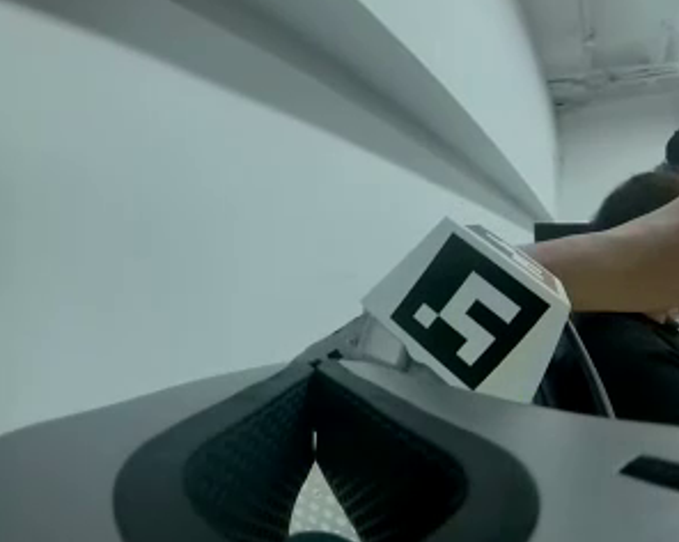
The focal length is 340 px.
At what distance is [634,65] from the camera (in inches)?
116.36

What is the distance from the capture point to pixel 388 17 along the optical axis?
1.660 ft

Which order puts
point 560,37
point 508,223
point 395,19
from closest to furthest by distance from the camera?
1. point 395,19
2. point 508,223
3. point 560,37

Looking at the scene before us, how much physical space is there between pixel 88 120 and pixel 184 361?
1.114 feet

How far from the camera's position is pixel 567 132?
13.236ft

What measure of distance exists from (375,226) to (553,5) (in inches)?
127.24

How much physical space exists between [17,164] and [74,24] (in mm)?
181

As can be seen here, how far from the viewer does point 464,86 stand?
0.84 metres

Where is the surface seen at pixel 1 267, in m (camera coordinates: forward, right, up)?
(0.276, -0.349, -0.017)

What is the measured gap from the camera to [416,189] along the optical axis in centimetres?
100.0

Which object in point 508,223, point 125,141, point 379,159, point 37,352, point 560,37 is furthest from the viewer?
point 560,37

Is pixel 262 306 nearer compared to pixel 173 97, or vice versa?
pixel 173 97

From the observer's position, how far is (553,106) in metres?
3.95

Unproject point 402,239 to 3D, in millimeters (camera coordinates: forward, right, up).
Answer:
(949, 173, 82)

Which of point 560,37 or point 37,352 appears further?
point 560,37

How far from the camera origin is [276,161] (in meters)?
0.56

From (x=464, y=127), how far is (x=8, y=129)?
3.558 feet

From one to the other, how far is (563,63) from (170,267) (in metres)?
4.48

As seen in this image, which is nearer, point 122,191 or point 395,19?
point 122,191

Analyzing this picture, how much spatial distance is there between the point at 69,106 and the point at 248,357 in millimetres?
439

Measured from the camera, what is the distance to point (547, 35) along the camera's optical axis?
269.2 cm

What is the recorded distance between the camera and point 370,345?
185 millimetres

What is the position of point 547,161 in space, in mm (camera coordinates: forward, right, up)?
(2818, 1919, 915)
